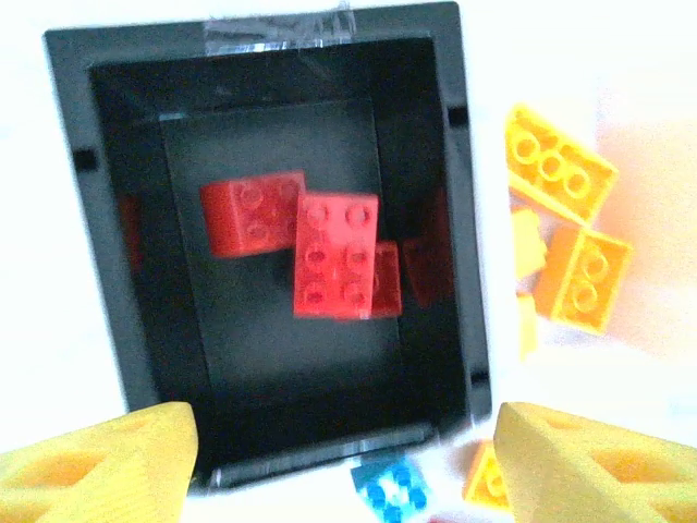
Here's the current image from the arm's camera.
1. Please tell me the depth of the red lego @ (251, 213) as seen from the camera. Answer in inches.
7.1 inches.
2. How much jaw opening does the black bin @ (172, 111) require (inches)?
4.6 inches.
3. Say how far the red lego @ (251, 213) is from the black bin @ (172, 111). Answer in inches.
2.2 inches.
